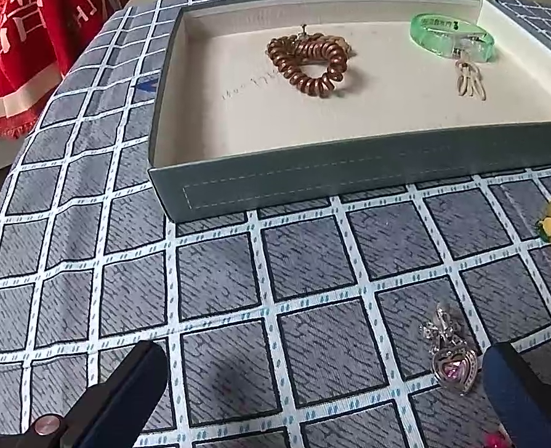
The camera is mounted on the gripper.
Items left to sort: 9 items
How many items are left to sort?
There are 9 items left to sort.

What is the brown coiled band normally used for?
Tying up hair

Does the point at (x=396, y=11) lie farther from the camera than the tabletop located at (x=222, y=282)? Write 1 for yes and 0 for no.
1

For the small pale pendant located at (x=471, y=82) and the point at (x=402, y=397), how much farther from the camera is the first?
0.111 m.

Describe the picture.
A shallow open box holding a brown coiled hair tie and a green ring-shaped item sits on a grey checked cloth, with a silvery heart-shaped charm in front of it and dark gripper fingers at the bottom edge.

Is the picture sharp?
No, it looks a bit soft and grainy, though the main objects are still clear.

